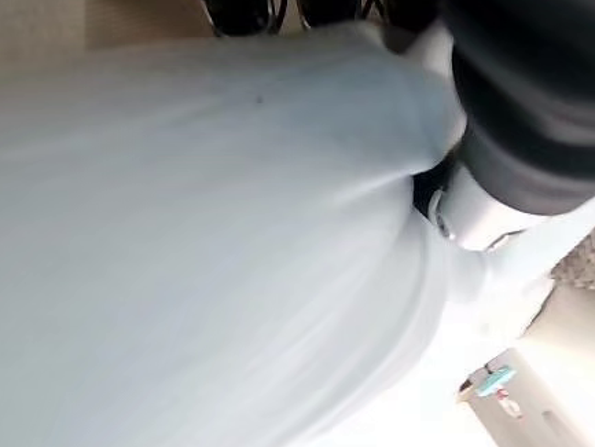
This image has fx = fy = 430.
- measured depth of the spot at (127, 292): 123 mm
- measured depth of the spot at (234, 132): 128 mm
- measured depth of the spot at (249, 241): 129 mm
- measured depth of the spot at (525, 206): 107 mm
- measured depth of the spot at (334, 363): 150 mm
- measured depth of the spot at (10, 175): 120 mm
